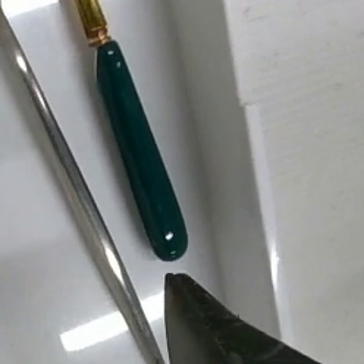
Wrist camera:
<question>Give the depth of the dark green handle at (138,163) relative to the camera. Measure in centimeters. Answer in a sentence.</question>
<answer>The z-distance from the camera to the dark green handle at (138,163) is 20.0 centimeters.</answer>
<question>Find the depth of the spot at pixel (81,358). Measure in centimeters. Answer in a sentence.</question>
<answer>The spot at pixel (81,358) appears at a camera distance of 21.6 centimeters.</answer>
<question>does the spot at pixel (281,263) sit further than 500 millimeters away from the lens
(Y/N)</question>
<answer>N</answer>
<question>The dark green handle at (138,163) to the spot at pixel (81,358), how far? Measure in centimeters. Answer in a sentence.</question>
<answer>Going straight from the dark green handle at (138,163) to the spot at pixel (81,358) covers 8.0 centimeters.</answer>
